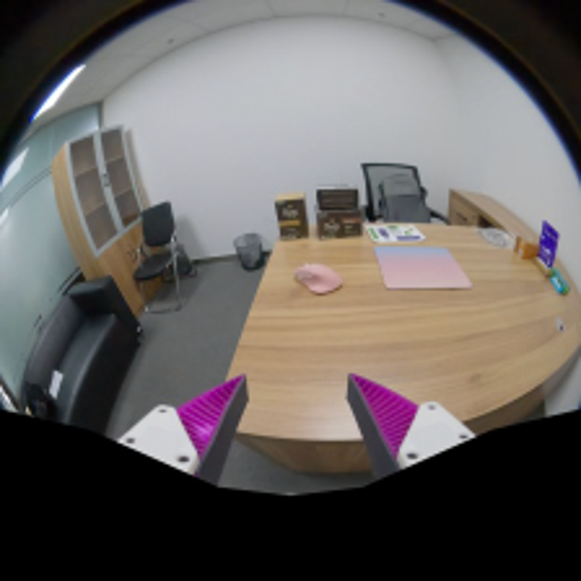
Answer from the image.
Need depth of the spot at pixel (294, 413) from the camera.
~0.309m.
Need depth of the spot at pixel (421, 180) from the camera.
~1.604m.
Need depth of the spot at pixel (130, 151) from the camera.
~1.515m.
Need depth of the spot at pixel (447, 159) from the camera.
~1.413m.
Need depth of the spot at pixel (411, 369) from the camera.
~0.331m.
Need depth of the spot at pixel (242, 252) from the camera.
~1.996m.
